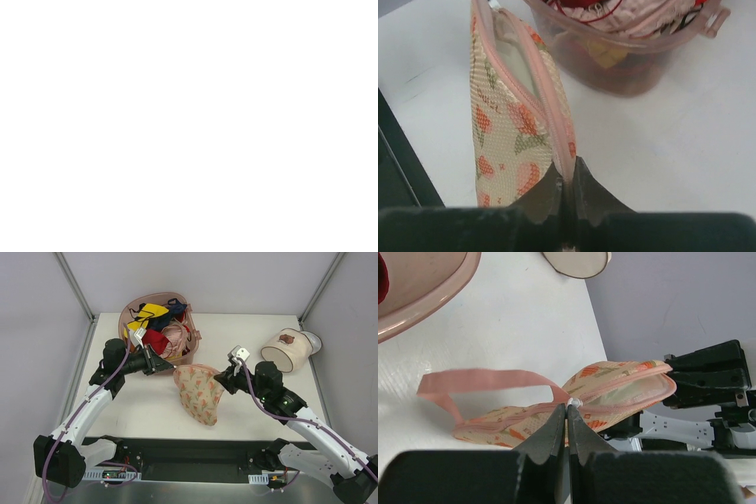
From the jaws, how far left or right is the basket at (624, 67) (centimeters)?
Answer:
8.4 centimetres right.
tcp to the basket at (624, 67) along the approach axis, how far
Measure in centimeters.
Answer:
About 26.0 centimetres.
